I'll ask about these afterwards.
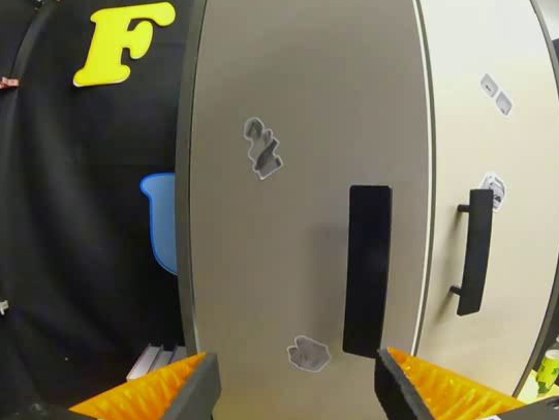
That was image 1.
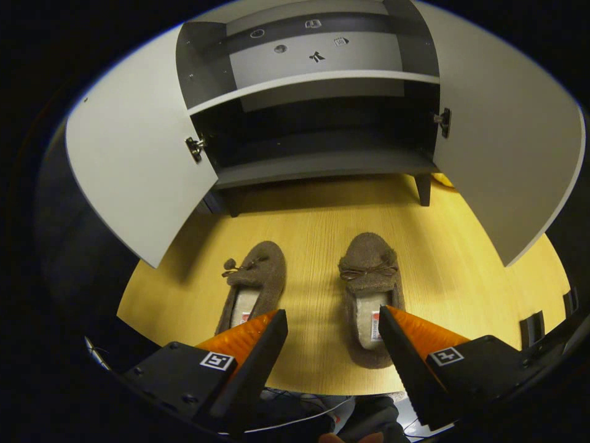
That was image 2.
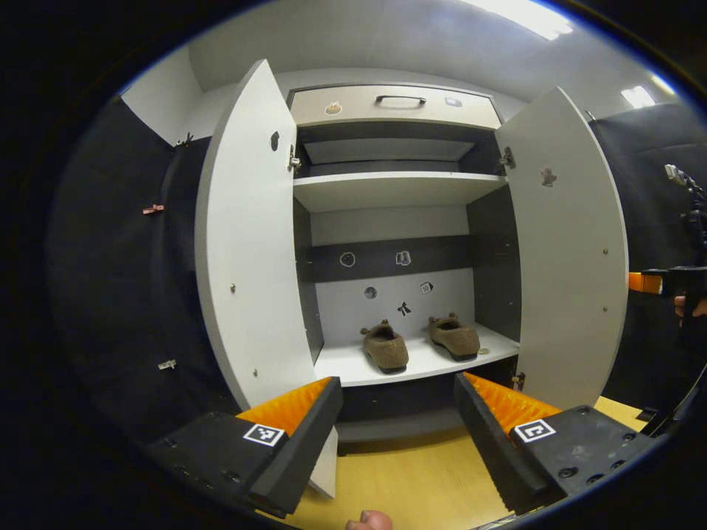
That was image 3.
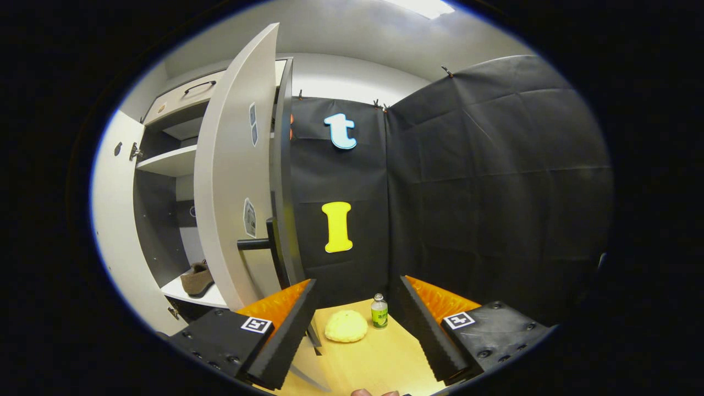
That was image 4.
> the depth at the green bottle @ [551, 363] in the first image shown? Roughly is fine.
The depth is 48 cm.
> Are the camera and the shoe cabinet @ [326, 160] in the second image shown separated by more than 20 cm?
yes
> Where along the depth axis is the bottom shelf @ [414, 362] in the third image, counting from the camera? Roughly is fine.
It's 47 cm away.
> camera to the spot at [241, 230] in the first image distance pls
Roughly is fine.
34 cm.
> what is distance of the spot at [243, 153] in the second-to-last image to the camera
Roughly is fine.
22 cm or so.
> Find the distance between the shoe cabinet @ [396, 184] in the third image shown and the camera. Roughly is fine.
It's 51 cm away.
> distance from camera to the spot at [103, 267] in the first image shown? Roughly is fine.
Close to 83 cm.
